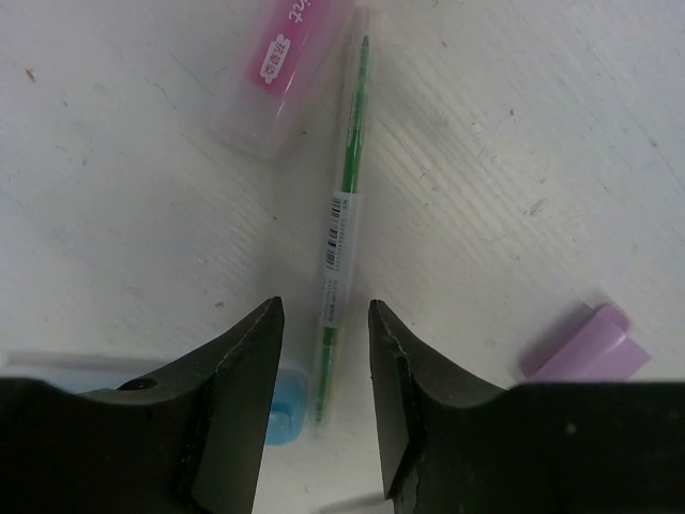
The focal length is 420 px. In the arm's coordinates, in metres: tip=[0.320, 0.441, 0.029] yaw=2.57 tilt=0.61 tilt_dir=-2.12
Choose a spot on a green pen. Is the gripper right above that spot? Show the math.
Green pen: pixel (346, 206)
Where the gripper would land: (325, 305)
Offset right in the image: about 0.007 m
Offset up in the image: about 0.037 m
Image right, in the arm's axes = (cos(yaw), sin(yaw)) = (cos(2.57), sin(2.57)) = (-0.841, 0.541)
Image up, in the arm's axes = (-sin(yaw), cos(yaw)) = (-0.541, -0.841)
Move = offset right * image right + offset up * image up = 0.007 * (-0.841, 0.541) + 0.037 * (-0.541, -0.841) = (-0.026, -0.027) m
New position = tip + move = (0.320, 0.441) + (-0.026, -0.027) = (0.294, 0.414) m
Length of the move = sqrt((-0.026)^2 + (-0.027)^2) = 0.037 m
Lined up (within 0.02 m)? 0.037 >= 0.02, so no
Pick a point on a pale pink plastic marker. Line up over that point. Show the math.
Pale pink plastic marker: pixel (293, 34)
Where the gripper would land: (325, 305)
Offset right in the image: about -0.008 m
Offset up in the image: about 0.086 m
Image right, in the arm's axes = (cos(yaw), sin(yaw)) = (cos(2.57), sin(2.57)) = (-0.841, 0.541)
Image up, in the arm's axes = (-sin(yaw), cos(yaw)) = (-0.541, -0.841)
Move = offset right * image right + offset up * image up = -0.008 * (-0.841, 0.541) + 0.086 * (-0.541, -0.841) = (-0.040, -0.077) m
New position = tip + move = (0.320, 0.441) + (-0.040, -0.077) = (0.280, 0.364) m
Length of the move = sqrt((-0.040)^2 + (-0.077)^2) = 0.087 m
Already lined up (within 0.02 m)? 0.087 >= 0.02, so no
